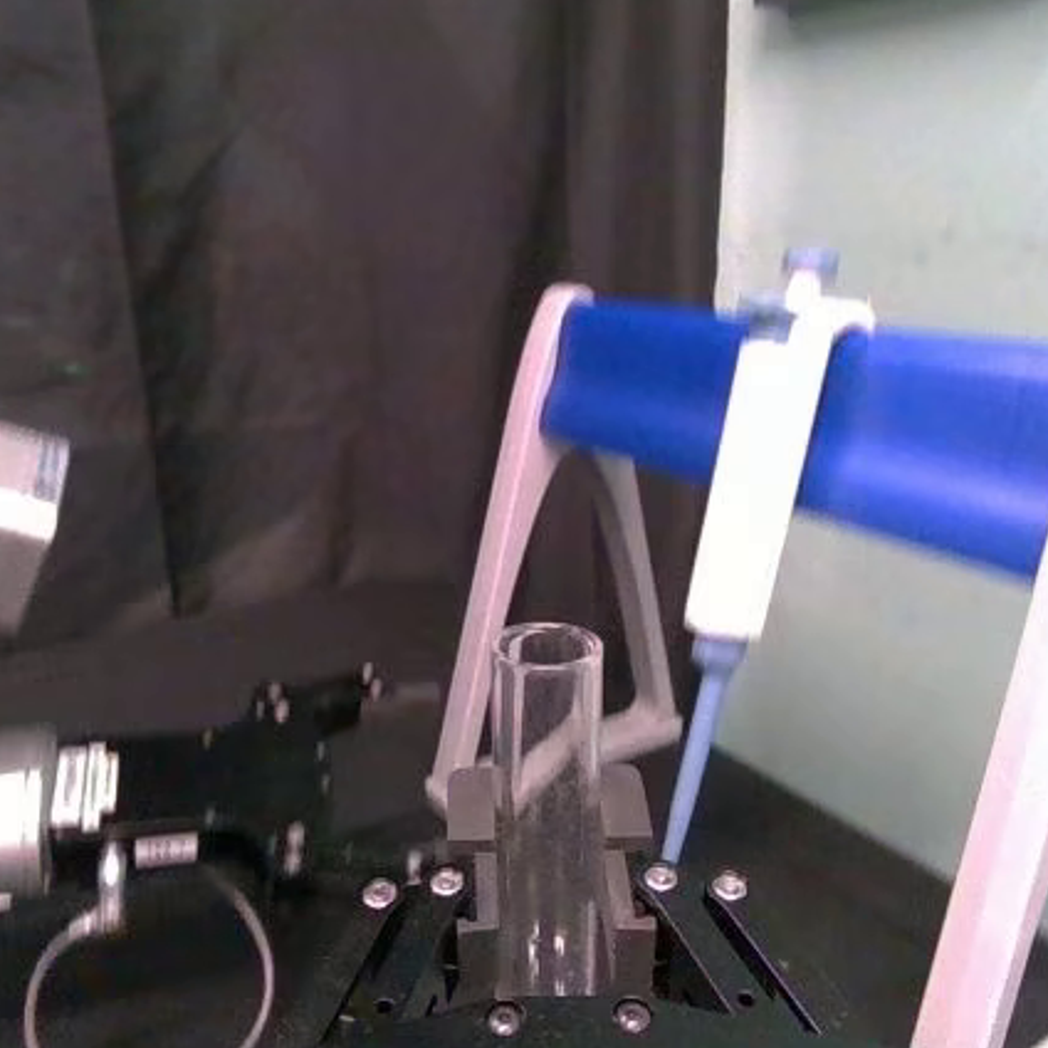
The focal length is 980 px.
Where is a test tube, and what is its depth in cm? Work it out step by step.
Location: (562, 762)
Endpoints: (498, 810), (599, 810)
Span in pixels = 599 - 498 = 101 px
True span ≈ 1.4 cm
Depth = focal length × true span / span in pixels = 980 × 1.4 / 101 = 13.6 cm
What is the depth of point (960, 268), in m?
0.720
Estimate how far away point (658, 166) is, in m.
0.828
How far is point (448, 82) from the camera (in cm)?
78.9
